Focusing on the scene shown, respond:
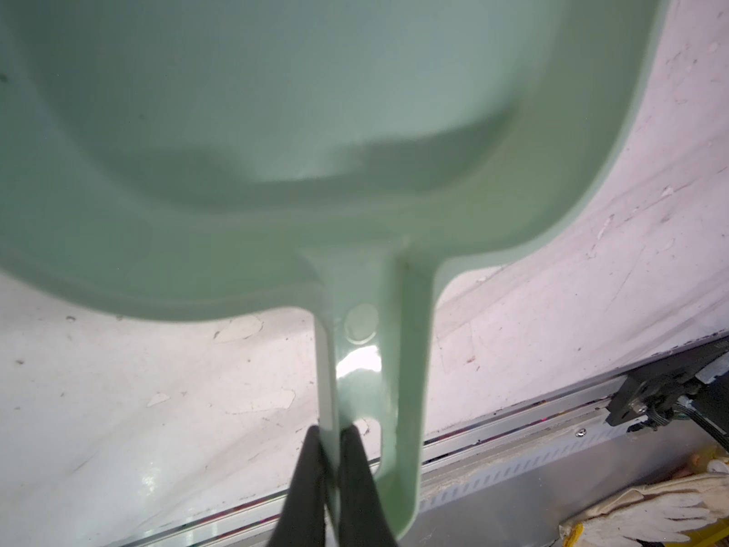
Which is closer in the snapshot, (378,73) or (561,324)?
(378,73)

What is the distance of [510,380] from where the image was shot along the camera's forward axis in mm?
210

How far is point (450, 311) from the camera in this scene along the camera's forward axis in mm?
151

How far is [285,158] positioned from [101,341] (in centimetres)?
8.7

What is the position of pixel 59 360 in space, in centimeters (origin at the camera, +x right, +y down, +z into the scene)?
(-10.3, 2.8, 9.5)

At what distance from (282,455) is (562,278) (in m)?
0.172

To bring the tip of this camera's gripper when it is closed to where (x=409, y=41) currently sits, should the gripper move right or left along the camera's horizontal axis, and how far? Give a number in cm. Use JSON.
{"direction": "right", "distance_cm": 2.1}

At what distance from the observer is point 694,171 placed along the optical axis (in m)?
0.157

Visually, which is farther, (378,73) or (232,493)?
(232,493)

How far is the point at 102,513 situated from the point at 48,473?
1.71 inches

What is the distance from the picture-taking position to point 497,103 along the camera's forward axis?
0.090 metres

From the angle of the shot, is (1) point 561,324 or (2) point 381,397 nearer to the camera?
(2) point 381,397

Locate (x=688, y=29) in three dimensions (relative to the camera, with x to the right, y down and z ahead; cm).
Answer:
(10.7, -7.6, 11.3)

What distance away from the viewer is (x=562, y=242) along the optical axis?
15.3cm

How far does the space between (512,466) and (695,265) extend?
207 mm

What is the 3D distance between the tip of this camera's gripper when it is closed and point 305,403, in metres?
0.061

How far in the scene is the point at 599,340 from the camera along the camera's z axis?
0.222 m

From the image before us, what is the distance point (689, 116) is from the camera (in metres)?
0.136

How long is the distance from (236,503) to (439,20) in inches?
9.30

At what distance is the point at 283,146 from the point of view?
0.251 feet

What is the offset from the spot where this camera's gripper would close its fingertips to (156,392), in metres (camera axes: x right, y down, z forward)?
(-0.073, -0.005, 0.022)

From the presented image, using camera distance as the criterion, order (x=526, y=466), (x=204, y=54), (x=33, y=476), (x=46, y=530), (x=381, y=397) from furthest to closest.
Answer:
(x=526, y=466) → (x=46, y=530) → (x=33, y=476) → (x=381, y=397) → (x=204, y=54)

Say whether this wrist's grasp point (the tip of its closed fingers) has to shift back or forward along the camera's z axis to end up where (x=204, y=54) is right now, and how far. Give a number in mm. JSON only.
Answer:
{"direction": "back", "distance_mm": 31}

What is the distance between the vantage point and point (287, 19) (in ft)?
0.215

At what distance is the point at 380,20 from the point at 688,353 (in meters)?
0.366

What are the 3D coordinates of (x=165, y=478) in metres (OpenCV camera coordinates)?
(-0.100, 0.096, 0.146)

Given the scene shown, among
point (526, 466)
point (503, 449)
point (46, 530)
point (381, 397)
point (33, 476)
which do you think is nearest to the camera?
point (381, 397)
